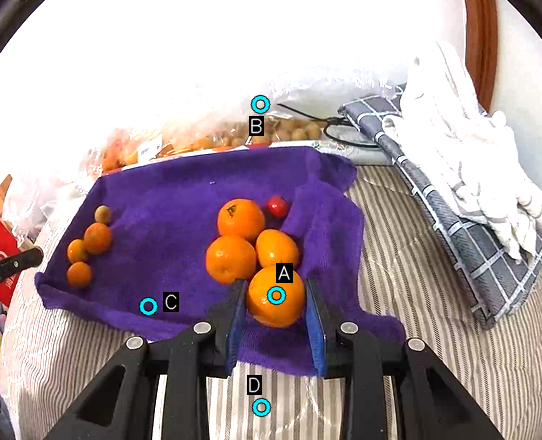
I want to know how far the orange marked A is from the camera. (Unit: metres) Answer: 0.10m
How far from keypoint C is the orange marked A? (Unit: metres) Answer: 0.14m
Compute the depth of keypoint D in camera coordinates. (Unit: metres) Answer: 0.11m
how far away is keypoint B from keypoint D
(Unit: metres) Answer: 0.34m
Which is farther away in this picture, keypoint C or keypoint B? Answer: keypoint B
